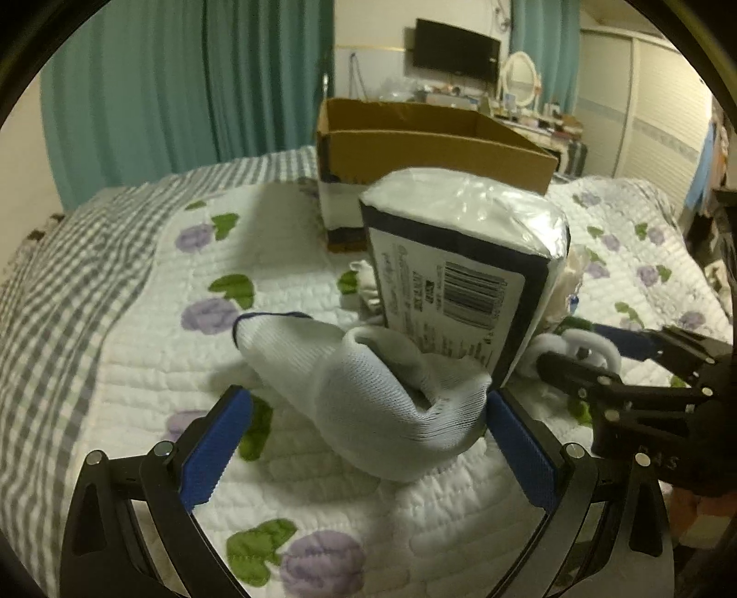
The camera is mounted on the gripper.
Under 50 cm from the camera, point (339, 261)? yep
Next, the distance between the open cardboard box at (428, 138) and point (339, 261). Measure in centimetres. About 12.2 cm.
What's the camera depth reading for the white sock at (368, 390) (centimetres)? 8.9 cm, roughly.
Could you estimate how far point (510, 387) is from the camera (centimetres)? About 15.0 cm from the camera.
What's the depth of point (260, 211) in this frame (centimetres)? I'd estimate 26.6 cm.
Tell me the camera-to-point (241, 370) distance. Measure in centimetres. Roughly 15.7 cm.
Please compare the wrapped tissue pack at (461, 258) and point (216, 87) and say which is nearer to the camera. The wrapped tissue pack at (461, 258) is closer.
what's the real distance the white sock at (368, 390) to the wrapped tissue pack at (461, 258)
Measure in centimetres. About 5.4 cm, straight-line.
